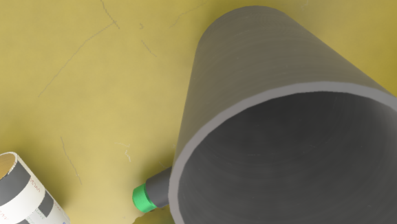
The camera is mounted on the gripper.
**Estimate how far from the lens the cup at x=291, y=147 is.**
0.195 m

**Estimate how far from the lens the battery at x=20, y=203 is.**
0.225 m

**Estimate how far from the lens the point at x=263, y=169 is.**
0.189 m

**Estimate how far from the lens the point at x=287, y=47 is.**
0.134 m

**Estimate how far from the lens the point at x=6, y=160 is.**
0.231 m

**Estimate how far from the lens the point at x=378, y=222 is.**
0.148 m

